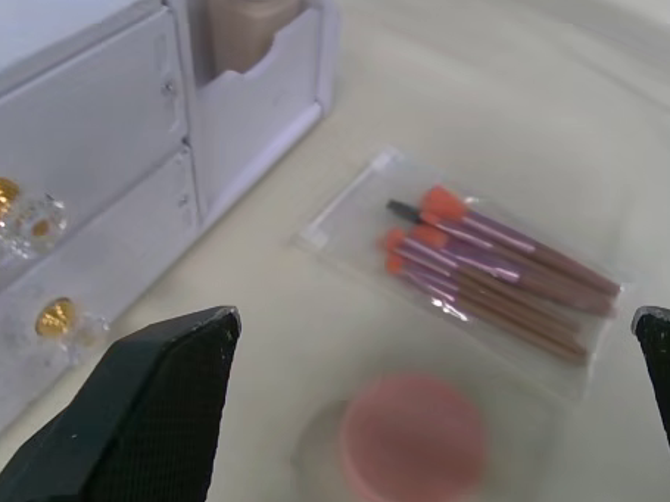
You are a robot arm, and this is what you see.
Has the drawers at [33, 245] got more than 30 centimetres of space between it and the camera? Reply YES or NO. NO
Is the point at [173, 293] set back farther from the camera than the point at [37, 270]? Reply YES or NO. YES
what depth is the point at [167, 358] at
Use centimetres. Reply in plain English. The camera is 7.4 centimetres from the point at [167, 358].
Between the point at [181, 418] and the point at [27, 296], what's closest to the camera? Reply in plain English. The point at [181, 418] is closest.
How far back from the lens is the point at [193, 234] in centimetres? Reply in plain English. It's roughly 26.3 centimetres from the lens.
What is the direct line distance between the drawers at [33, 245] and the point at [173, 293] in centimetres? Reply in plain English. Roughly 8.5 centimetres in a straight line.
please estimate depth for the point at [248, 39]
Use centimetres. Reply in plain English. Depth: 27.3 centimetres.
